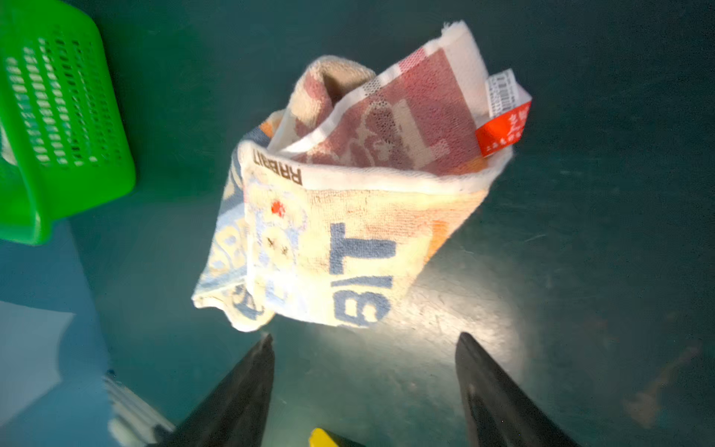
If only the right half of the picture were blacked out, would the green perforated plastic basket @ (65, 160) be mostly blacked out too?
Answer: No
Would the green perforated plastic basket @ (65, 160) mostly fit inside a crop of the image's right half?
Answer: No
